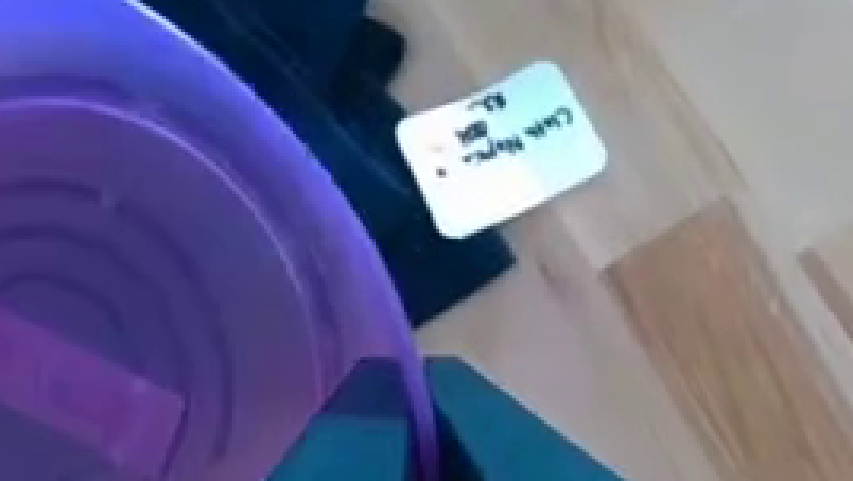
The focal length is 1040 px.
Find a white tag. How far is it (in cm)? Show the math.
Location: (501, 154)
Edges: (416, 189), (582, 106)
Apparent size = sqrt((582 - 416)**2 + (189 - 106)**2) = 186 px
Physical size ~ 5.0 cm
Distance from the camera = focal length * physical size / apparent size = 1040 * 5.0 / 186 = 28.0 cm
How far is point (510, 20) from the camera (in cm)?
28.7
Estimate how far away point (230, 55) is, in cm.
29.7
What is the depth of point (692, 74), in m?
0.271
